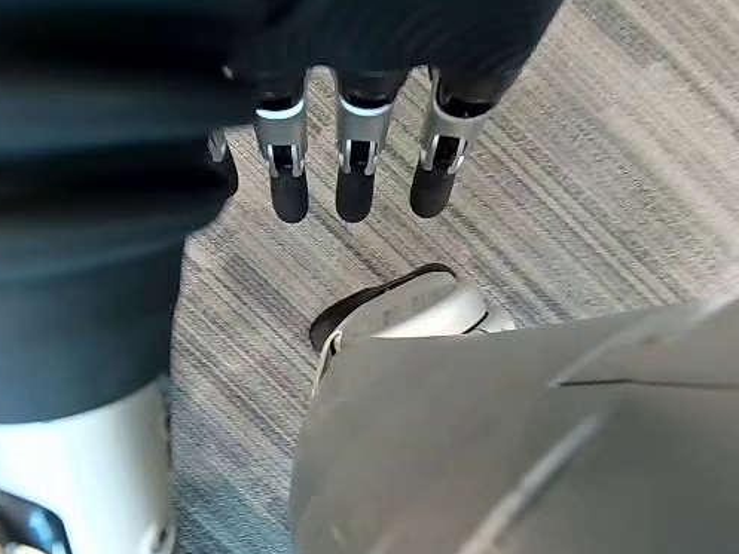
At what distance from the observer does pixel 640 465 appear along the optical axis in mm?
89

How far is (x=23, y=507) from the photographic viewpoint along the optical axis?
0.066 m

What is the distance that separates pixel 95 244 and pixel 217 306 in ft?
1.653

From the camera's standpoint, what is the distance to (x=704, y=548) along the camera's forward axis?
73 millimetres

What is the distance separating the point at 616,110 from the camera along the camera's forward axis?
569 mm

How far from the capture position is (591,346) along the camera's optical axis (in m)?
0.129

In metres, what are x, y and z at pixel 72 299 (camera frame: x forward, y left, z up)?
(0.053, 0.037, -0.003)

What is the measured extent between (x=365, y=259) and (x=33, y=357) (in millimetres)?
487

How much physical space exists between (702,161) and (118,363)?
674 millimetres

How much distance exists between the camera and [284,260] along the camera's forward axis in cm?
53.5

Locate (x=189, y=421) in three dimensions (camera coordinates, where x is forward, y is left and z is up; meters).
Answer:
(0.518, 0.221, -0.177)

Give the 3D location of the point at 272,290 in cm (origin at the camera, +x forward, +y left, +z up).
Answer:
(53.3, 11.7, -1.6)

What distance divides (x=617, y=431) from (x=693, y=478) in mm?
18

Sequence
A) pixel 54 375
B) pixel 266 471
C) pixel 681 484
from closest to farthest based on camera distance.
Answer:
pixel 54 375, pixel 681 484, pixel 266 471

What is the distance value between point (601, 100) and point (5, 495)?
643 millimetres

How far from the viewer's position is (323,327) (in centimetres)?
51.9

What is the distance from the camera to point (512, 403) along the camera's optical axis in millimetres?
130

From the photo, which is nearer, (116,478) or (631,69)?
(116,478)

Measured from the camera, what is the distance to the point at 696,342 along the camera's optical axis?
0.106 m

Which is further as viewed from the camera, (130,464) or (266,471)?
(266,471)

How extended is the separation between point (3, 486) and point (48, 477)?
1.0 centimetres

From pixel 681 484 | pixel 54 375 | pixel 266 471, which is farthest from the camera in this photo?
pixel 266 471

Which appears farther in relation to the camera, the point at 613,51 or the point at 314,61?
the point at 613,51
